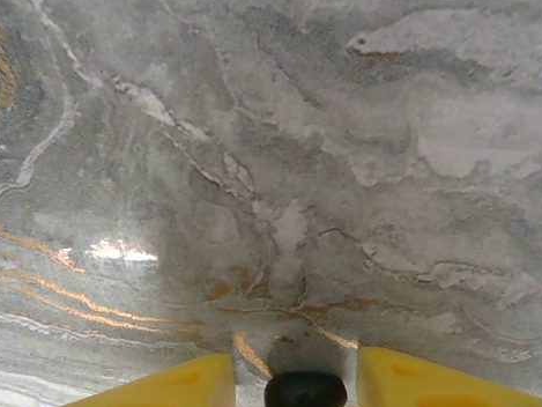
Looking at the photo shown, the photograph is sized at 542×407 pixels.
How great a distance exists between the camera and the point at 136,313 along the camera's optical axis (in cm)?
9.3

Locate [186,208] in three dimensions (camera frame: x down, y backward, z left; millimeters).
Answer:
(1, -83, 15)

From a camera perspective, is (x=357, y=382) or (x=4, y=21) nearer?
(x=4, y=21)

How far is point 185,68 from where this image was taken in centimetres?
7.3

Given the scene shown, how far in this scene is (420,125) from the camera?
0.073 meters

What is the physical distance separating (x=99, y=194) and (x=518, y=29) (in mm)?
75

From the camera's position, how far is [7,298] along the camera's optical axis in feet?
0.309

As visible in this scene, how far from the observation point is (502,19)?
2.58 inches

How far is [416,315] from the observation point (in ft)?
0.286

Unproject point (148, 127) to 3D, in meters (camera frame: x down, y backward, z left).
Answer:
(-0.013, -0.077, 0.021)

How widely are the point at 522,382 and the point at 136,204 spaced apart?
3.37 inches

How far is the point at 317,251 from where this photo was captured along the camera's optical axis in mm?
84

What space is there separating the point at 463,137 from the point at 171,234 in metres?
0.054

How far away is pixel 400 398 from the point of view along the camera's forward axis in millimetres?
69

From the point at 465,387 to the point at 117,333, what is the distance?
0.222 ft

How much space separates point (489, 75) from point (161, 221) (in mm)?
61

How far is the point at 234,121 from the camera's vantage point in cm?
7.6

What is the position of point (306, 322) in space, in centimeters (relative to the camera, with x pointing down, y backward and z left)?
(2.4, -9.0, -0.7)
